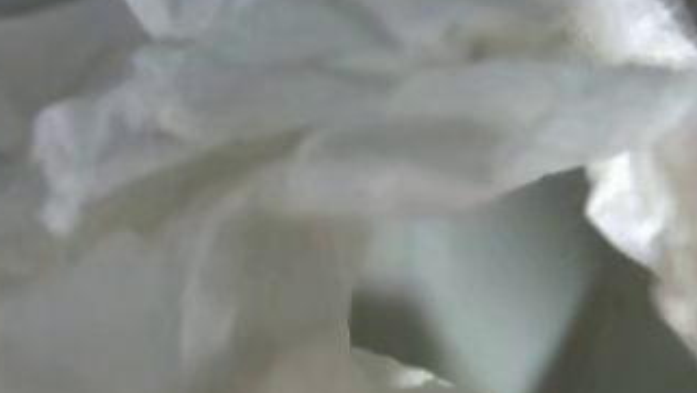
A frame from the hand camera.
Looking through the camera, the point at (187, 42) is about 9cm away.
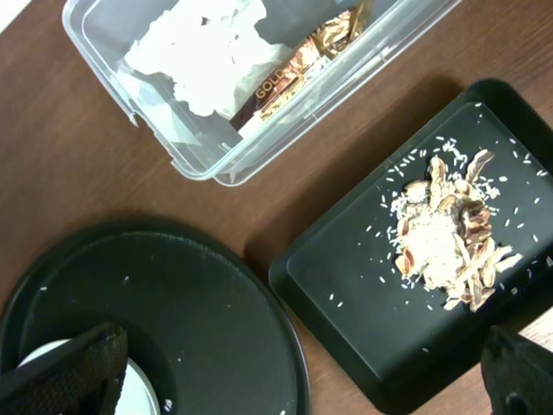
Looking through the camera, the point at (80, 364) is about 8cm away.
